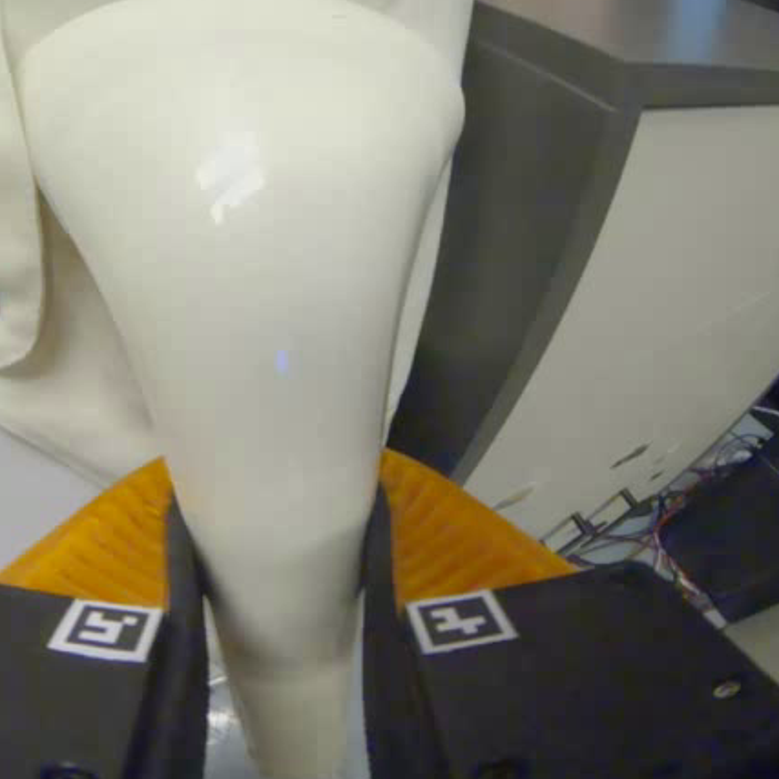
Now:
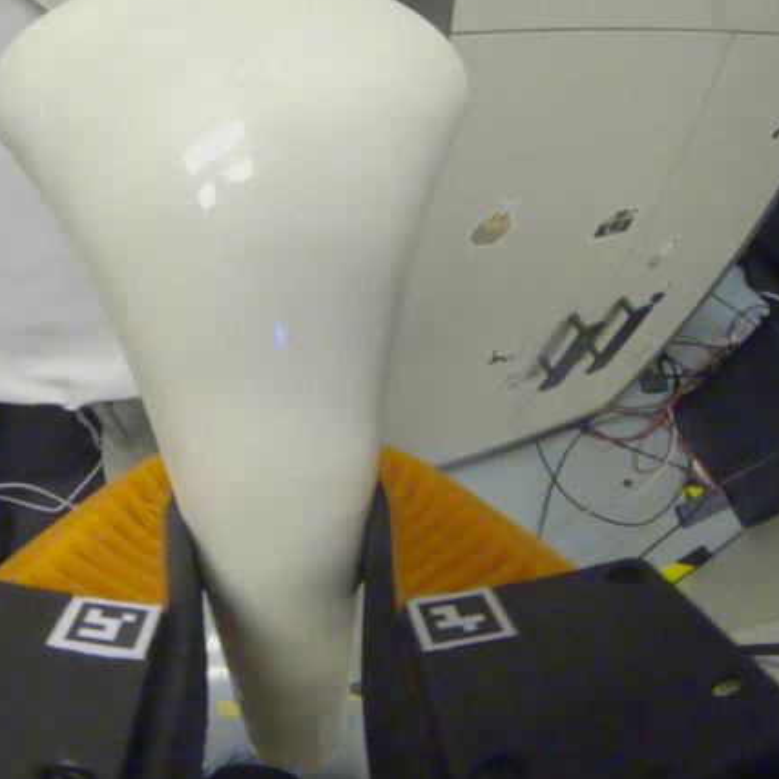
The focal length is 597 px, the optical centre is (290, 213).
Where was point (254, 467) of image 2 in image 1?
moved
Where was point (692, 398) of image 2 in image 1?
[678, 519]
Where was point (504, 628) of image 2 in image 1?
on the gripper
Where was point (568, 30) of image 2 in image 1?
[641, 346]
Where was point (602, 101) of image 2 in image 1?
[652, 385]
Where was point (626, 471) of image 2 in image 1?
hidden
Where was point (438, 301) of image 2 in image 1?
hidden
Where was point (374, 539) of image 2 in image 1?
on the gripper
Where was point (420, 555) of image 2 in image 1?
on the gripper
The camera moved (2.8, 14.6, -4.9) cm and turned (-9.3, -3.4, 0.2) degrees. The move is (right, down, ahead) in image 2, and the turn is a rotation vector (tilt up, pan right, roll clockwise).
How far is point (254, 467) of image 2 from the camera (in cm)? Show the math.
Same point in image 1: it moved, so can't triangulate
Depth by eye ≈ 10.2 cm
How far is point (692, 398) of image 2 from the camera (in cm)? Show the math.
Same point in image 1: (678, 519)
Lens distortion: too large to triangulate
Depth by eye ≈ 103.4 cm
